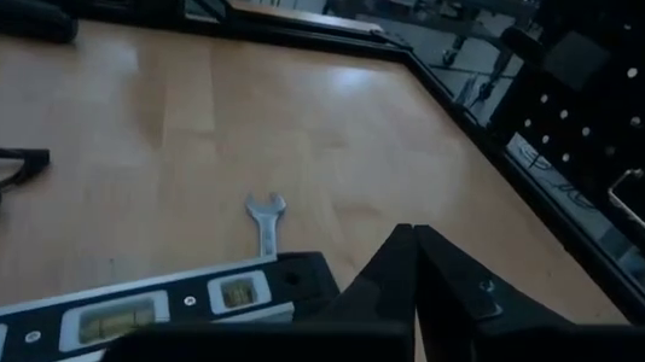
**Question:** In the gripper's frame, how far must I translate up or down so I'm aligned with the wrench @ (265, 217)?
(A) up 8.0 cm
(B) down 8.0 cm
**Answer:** (B) down 8.0 cm

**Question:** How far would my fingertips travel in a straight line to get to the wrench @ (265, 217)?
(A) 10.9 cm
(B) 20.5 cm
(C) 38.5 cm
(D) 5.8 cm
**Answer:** (B) 20.5 cm

